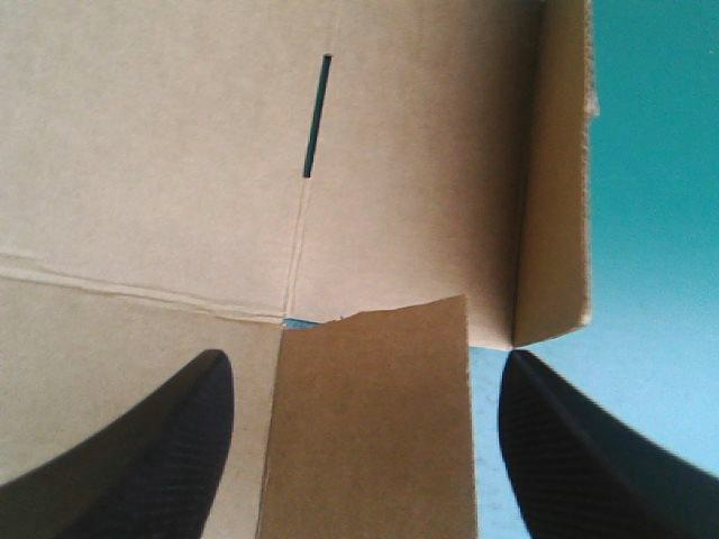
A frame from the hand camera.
Q: Which has the larger distance to the camera, the spot at <172, 367> or the spot at <49, 466>? Tell me briefly.
A: The spot at <172, 367>, I'd say.
Q: Estimate the real-world distance between the spot at <358, 91> and the spot at <49, 466>. In centimeters, please. Tell me briefly.
A: Approximately 22.2 centimeters.
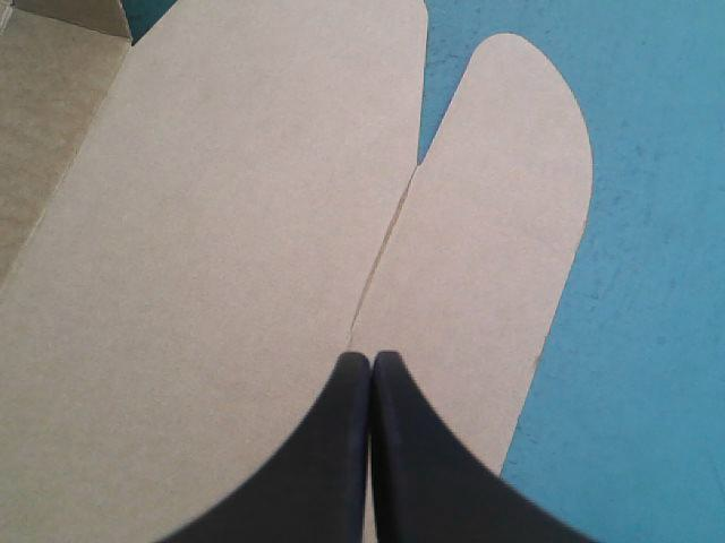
Q: Estimate the real-world distance between the spot at <284, 369> and the spot at <131, 26>. In centimeters, please. Tell me briefly.
A: Approximately 23.3 centimeters.
